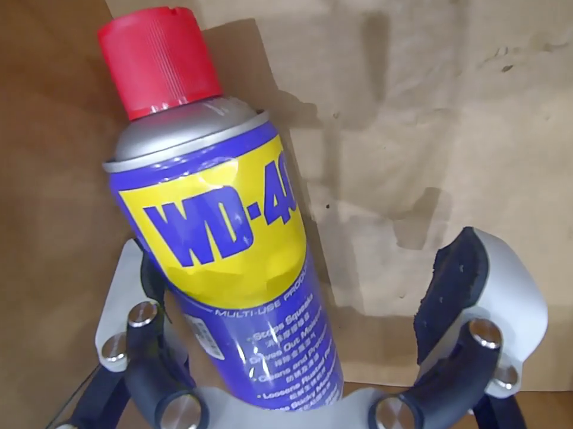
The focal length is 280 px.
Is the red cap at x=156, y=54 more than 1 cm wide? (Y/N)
Y
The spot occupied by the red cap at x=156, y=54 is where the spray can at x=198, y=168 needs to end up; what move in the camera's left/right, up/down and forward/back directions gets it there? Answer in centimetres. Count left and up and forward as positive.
[+1.4, +3.6, +0.0]
